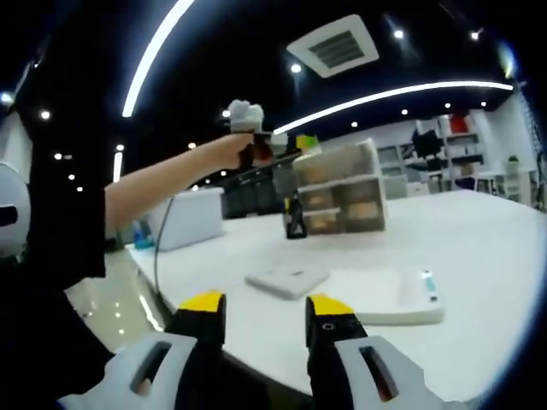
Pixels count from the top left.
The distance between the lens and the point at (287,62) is 80.2 inches.
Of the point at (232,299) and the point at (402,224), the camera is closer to the point at (232,299).
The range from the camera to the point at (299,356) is 4.4 inches.
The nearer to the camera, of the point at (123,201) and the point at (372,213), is the point at (123,201).
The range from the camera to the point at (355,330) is 2.4 inches.
